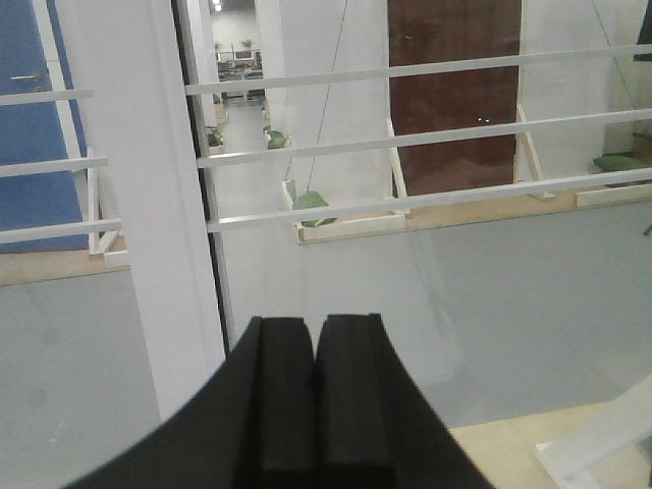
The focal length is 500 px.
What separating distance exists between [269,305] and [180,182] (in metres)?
0.154

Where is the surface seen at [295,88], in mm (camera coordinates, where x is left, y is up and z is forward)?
(21, 135, 497)

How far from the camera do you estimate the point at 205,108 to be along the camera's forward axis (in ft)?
1.607

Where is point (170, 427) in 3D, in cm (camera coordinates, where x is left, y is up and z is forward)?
(2.2, -3.1, 7.7)

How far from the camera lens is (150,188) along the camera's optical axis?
49.1cm

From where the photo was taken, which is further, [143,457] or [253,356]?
[253,356]

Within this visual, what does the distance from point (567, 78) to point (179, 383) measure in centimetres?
50.3

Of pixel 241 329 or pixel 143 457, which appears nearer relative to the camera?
pixel 143 457

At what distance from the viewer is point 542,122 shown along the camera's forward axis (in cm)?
51.4

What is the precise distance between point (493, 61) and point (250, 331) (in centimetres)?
47.0

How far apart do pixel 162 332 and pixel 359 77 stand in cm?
32.8

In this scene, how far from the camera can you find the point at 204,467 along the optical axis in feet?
0.219

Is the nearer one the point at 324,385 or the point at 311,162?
the point at 324,385

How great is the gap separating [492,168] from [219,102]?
0.276m

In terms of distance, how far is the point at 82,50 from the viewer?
445 millimetres

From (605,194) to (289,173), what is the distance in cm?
34.4

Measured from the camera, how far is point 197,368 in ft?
1.779

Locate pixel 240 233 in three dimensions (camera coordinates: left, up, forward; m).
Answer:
(0.074, -0.008, 0.492)

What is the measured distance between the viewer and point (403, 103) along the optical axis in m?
0.506

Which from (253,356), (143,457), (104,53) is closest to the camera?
(143,457)

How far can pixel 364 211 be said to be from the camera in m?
0.472

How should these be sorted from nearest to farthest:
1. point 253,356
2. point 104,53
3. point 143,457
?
point 143,457 < point 253,356 < point 104,53

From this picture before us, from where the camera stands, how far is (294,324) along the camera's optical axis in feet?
0.360
